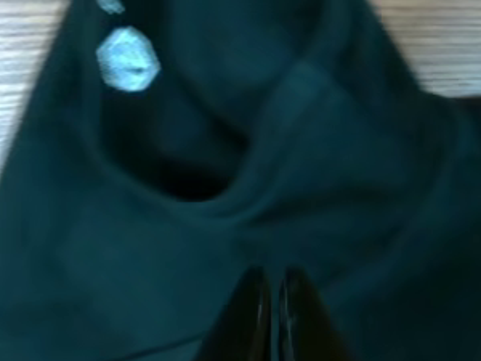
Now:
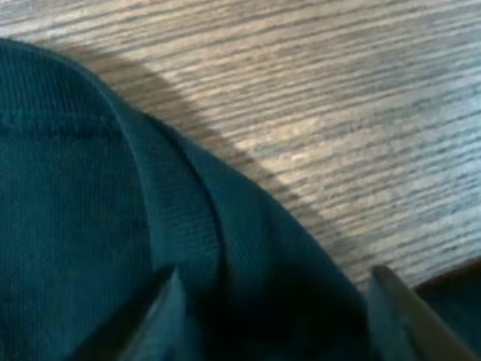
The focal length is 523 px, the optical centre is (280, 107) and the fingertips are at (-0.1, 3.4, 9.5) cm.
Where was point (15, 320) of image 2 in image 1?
[217, 45]
